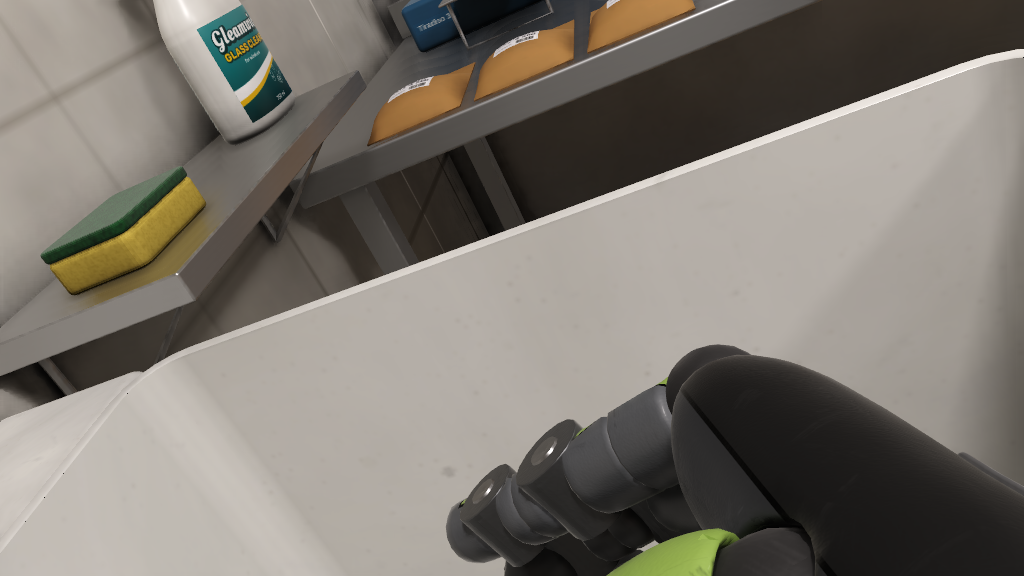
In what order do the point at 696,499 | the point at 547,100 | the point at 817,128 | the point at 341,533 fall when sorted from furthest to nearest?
the point at 547,100 > the point at 341,533 > the point at 817,128 > the point at 696,499

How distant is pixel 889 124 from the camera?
373 millimetres

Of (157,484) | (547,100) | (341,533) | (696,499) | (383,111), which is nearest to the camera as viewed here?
(696,499)

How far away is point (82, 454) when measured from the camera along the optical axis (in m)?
0.419

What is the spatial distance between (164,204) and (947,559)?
21.23 inches

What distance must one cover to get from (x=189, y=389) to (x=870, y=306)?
0.372m

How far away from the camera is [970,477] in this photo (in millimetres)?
84

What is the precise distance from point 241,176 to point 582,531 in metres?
0.522

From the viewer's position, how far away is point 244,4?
1.002 meters

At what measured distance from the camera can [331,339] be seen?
1.498ft

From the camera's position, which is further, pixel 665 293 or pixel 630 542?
pixel 665 293

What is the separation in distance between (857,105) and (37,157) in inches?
22.06

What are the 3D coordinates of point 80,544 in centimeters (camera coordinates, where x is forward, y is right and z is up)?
(39.9, -20.6, -12.2)

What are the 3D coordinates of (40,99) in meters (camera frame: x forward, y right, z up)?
(0.638, -0.360, 0.144)

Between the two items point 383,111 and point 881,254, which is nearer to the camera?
point 881,254

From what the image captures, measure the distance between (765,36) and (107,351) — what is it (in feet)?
3.904

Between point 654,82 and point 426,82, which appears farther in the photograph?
point 654,82

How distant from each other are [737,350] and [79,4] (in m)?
0.752

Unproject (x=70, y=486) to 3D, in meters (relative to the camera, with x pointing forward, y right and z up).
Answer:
(0.406, -0.214, -0.096)

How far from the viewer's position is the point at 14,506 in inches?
15.52

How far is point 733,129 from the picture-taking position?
151.2cm

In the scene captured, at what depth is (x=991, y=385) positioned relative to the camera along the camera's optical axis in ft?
1.399

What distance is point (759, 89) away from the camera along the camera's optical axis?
1.473m
